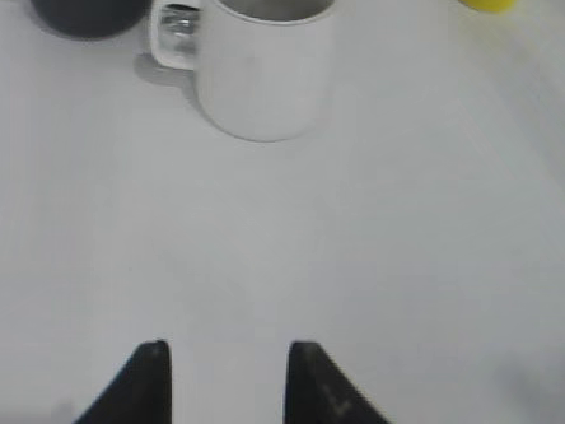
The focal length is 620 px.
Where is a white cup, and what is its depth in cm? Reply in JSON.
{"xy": [266, 1], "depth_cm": 41.2}
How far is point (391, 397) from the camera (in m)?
0.295
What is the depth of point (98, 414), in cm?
8.9
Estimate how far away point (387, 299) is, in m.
0.328
